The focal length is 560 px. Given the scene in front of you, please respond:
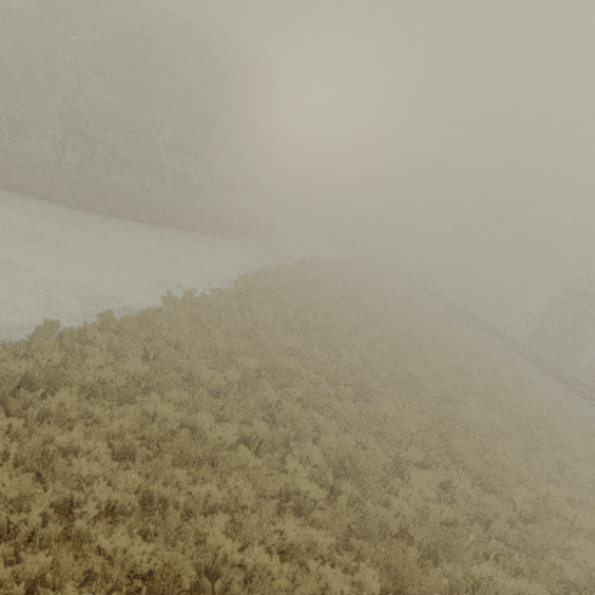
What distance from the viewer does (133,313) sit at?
1676 cm

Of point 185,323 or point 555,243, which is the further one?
point 555,243

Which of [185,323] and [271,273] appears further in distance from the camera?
[271,273]

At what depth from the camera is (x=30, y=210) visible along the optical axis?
2618cm

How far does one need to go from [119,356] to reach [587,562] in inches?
394

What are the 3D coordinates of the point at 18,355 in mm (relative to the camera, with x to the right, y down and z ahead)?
(-5494, 1119, 10450)

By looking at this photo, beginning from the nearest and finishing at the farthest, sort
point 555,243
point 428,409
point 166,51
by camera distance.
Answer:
point 428,409 → point 166,51 → point 555,243

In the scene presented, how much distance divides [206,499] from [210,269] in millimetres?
20636

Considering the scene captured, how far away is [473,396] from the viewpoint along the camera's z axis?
67.7 ft

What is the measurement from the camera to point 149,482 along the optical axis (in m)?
8.21

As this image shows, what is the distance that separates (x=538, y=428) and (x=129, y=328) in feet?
47.3

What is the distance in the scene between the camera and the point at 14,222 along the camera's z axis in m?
23.0

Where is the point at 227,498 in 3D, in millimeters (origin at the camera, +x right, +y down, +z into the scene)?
(-1109, 3064, 8611)

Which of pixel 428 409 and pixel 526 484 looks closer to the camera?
pixel 526 484

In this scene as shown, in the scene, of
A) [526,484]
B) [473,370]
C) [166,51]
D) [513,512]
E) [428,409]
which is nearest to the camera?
[513,512]

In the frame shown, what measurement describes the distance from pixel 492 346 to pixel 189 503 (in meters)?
26.1

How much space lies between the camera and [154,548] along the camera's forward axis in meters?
6.79

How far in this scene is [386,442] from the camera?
43.6 ft

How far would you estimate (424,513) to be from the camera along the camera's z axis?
33.4 feet
